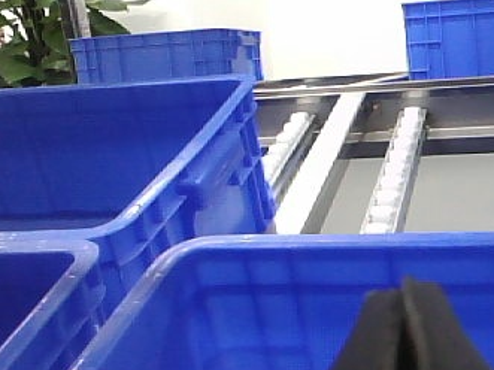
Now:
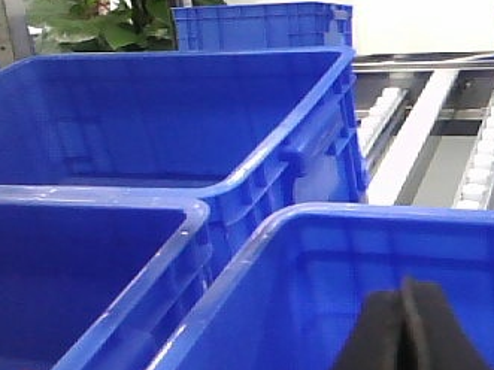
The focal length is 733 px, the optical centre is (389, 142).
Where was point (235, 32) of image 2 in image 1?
[137, 61]
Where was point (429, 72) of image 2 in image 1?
[335, 96]
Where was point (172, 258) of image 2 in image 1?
[59, 303]
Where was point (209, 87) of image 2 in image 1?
[105, 121]
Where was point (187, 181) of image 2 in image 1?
[82, 219]
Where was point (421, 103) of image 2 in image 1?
[328, 127]
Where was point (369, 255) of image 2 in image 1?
[270, 287]
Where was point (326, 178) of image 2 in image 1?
[229, 209]
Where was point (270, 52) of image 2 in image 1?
[168, 83]
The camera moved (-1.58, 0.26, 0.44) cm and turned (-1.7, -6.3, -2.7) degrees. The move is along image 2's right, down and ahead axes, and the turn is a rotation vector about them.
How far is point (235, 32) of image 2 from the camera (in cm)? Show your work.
In image 1: (137, 61)
Lens distortion: small
With the camera's turn undone = (137, 61) rotated by (1.7, 6.3, 2.7) degrees = (228, 32)
Disparity in x = 228 − 235 = -7 px, too small to triangulate
Depth ≈ 187.8 cm
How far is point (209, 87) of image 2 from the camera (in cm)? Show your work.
In image 1: (105, 121)
Lens distortion: small
With the camera's turn undone = (105, 121) rotated by (1.7, 6.3, 2.7) degrees = (196, 89)
Disparity in x = 196 − 209 = -13 px
Pixels from centre = 196 − 389 = -193 px
Depth = (focal length × move right − pixels from centre × move ahead) ÷ disparity = (733 × (-1.58) − (-193) × 0.44) ÷ (-13) = (-1158.14 − (-84.92)) ÷ (-13) = -1073.22 ÷ (-13) = 82.6 cm
